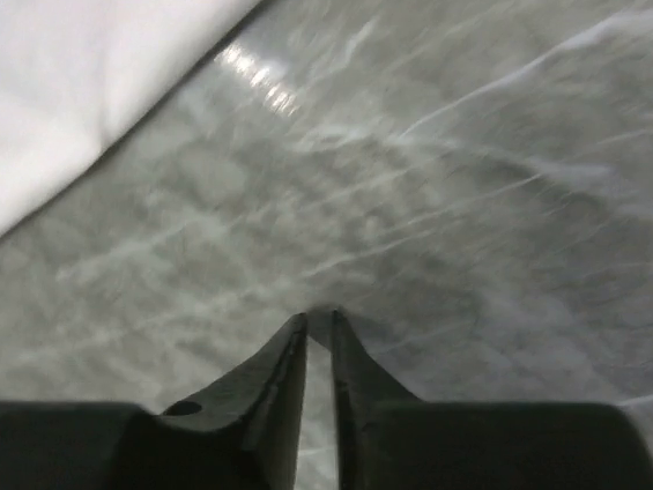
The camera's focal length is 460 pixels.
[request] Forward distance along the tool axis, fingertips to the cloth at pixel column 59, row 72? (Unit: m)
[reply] About 0.046 metres.
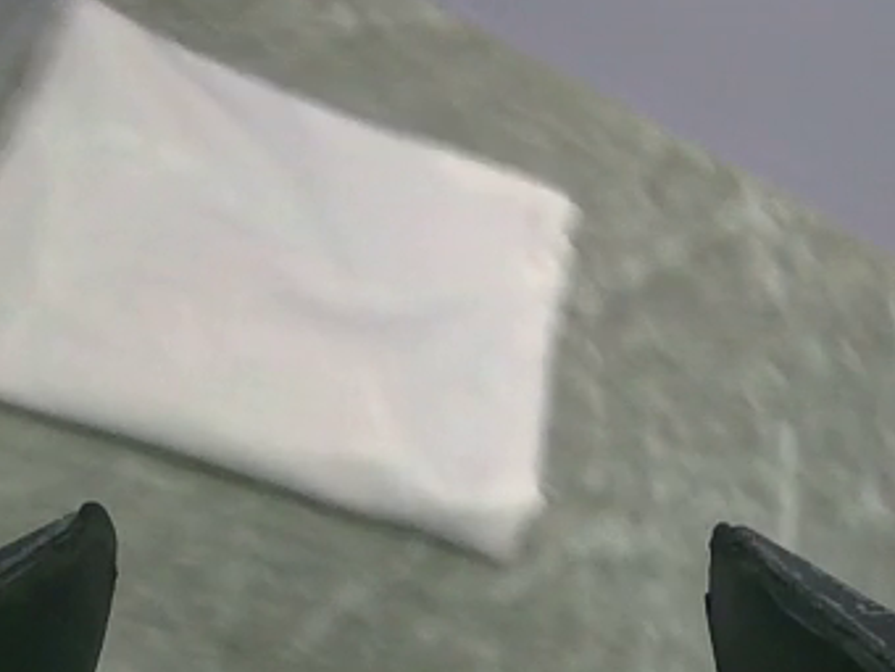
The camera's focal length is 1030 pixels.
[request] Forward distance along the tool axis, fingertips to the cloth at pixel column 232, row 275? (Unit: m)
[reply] About 0.289 metres.
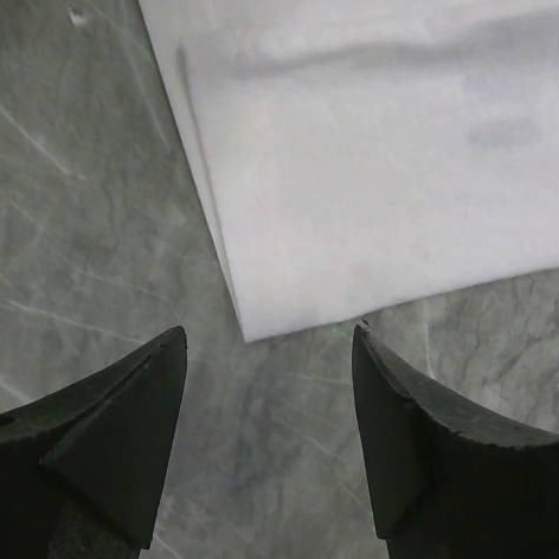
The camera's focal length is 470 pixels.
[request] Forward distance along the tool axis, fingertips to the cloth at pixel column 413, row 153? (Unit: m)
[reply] About 0.077 metres.
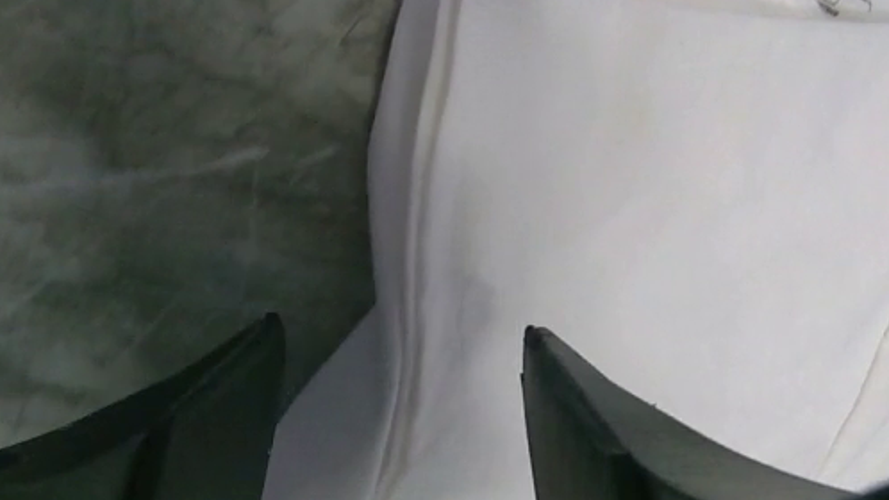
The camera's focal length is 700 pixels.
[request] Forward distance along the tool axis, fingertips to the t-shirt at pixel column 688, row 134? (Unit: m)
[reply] About 0.071 metres.
